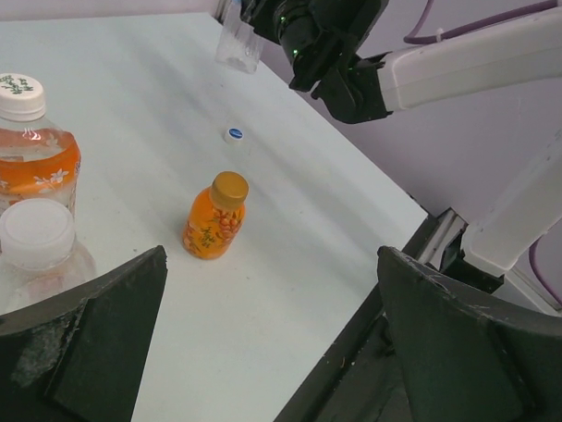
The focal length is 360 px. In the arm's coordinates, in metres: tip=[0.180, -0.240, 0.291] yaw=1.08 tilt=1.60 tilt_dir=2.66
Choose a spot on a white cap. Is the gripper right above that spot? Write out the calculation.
White cap: at (35, 251)
Going straight down, the gripper lands at: (155, 410)
Error right in the image ≈ -0.098 m
Error up in the image ≈ 0.016 m
Image right, in the arm's axes = (cos(yaw), sin(yaw)) = (cos(1.08), sin(1.08)) = (0.471, 0.882)
Image up, in the arm's axes = (-sin(yaw), cos(yaw)) = (-0.882, 0.471)
Move = error right × image right + error up × image up = -0.098 × (0.471, 0.882) + 0.016 × (-0.882, 0.471) = (-0.060, -0.079) m
New position = tip + move = (0.180, -0.240) + (-0.060, -0.079) = (0.120, -0.319) m
Length of the move = √((-0.060)² + (-0.079)²) = 0.099 m
Lined up (within 0.02 m)? 0.099 ≥ 0.02, so no
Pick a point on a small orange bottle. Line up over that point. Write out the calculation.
Small orange bottle: at (216, 214)
Going straight down, the gripper lands at: (155, 410)
Error right in the image ≈ 0.014 m
Error up in the image ≈ 0.181 m
Image right, in the arm's axes = (cos(yaw), sin(yaw)) = (cos(1.08), sin(1.08)) = (0.471, 0.882)
Image up, in the arm's axes = (-sin(yaw), cos(yaw)) = (-0.882, 0.471)
Move = error right × image right + error up × image up = 0.014 × (0.471, 0.882) + 0.181 × (-0.882, 0.471) = (-0.153, 0.098) m
New position = tip + move = (0.180, -0.240) + (-0.153, 0.098) = (0.027, -0.142) m
Length of the move = √((-0.153)² + 0.098²) = 0.182 m
Lined up already (within 0.02 m)? 0.182 ≥ 0.02, so no
